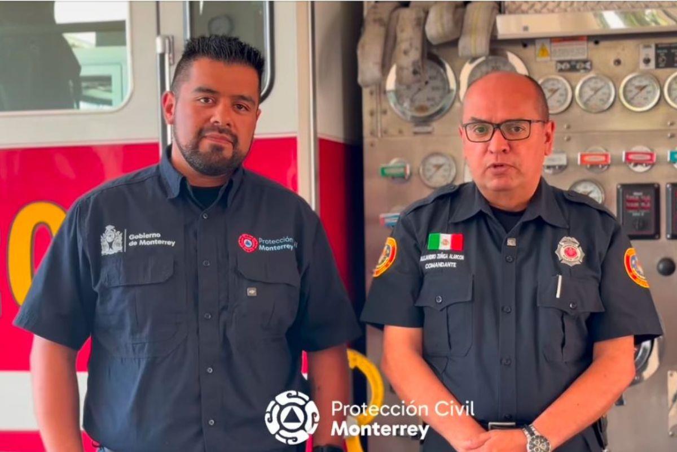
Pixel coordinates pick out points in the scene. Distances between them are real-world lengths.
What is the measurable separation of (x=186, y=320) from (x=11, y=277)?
1206mm

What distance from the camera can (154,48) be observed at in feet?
9.61

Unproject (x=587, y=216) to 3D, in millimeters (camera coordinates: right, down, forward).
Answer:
(637, -24, 2240)

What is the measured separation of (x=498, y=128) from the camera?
2.13 m

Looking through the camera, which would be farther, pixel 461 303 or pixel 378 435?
pixel 378 435

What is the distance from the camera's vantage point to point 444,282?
2.17 metres

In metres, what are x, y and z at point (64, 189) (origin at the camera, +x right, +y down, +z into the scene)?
(-0.93, -0.12, 2.97)

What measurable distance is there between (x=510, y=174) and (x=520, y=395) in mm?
532

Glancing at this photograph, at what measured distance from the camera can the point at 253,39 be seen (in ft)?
9.53

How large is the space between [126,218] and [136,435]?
0.52 meters

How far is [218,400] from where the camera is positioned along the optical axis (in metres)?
2.05

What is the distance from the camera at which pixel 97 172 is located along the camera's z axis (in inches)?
116

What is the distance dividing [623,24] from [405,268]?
1.39m

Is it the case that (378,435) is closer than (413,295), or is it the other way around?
(413,295)

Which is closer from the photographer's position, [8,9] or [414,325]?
[414,325]

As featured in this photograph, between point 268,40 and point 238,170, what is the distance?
0.81 meters

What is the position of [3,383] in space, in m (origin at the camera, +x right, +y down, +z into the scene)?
(-1.16, 0.54, 3.01)

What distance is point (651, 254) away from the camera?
311 centimetres

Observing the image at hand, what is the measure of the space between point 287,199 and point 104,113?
1024mm

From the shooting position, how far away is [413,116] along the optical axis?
3195 millimetres

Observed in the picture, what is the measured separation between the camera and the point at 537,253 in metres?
2.18
